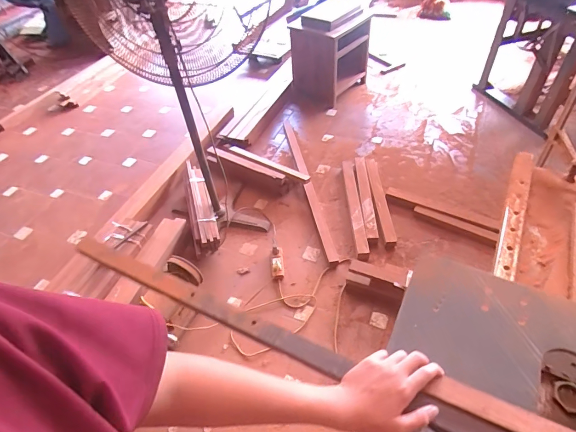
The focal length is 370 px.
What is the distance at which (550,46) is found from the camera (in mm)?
2181

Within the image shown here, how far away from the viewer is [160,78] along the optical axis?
1498mm

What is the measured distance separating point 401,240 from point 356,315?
476mm

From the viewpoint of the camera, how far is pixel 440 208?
1.91 m

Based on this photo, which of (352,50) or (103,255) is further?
(352,50)

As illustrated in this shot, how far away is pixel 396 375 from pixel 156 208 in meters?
1.80

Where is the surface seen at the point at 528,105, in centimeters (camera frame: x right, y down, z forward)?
(155.9, -71.2, 236.9)

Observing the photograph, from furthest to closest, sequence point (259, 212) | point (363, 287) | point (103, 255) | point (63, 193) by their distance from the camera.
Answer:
point (63, 193) > point (259, 212) > point (363, 287) > point (103, 255)

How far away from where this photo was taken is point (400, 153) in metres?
2.27

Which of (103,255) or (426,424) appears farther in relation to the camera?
(103,255)

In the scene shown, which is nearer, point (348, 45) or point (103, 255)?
point (103, 255)

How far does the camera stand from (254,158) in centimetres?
209.2

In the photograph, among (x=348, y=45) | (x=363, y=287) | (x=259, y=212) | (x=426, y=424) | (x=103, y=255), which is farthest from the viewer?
(x=348, y=45)

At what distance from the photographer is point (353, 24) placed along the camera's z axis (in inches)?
97.86

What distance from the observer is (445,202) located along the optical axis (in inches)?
76.21

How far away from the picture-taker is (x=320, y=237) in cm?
178.8

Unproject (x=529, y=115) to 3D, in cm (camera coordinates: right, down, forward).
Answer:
(158.1, -65.8, 239.8)

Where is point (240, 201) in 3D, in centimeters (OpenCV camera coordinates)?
(-26.0, -8.2, 200.7)

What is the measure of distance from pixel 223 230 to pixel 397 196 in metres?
0.94

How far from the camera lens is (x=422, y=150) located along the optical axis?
2.27 metres

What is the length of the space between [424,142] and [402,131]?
0.18 meters

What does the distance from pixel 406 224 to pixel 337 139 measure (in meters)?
0.82

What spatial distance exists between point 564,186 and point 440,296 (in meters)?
0.48
